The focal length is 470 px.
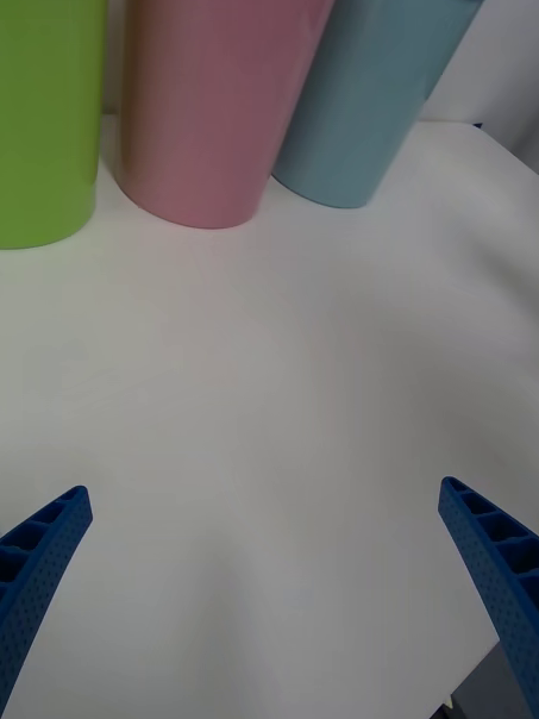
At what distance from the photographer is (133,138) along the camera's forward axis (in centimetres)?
39.8

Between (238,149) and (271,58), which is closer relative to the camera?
(271,58)

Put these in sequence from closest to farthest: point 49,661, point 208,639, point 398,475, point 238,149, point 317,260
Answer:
point 49,661 → point 208,639 → point 398,475 → point 238,149 → point 317,260

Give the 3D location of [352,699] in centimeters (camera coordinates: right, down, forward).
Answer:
(4.2, 17.3, 23.4)

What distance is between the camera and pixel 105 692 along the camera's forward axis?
20.5 centimetres

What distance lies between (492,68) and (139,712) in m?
1.00

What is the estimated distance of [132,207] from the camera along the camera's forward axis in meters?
0.43

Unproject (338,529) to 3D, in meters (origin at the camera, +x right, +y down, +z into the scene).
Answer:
(0.043, 0.105, 0.289)

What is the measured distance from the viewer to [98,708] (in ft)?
0.66

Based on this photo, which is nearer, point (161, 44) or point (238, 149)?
point (161, 44)

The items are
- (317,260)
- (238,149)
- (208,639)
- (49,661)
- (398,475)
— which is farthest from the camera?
(317,260)

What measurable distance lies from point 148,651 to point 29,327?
216mm

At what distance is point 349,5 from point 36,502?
1.489 ft

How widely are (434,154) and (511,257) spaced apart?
25.3 centimetres

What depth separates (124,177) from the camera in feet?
1.43

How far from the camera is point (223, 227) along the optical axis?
0.45 metres

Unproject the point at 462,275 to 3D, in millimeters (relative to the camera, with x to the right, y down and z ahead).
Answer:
(221, -96, 536)

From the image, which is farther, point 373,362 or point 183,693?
point 373,362

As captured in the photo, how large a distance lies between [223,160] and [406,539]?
32.5 cm

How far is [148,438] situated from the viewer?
0.29m

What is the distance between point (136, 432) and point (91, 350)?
0.07 metres

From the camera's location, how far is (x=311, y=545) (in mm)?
277

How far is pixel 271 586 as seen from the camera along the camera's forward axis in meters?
0.26
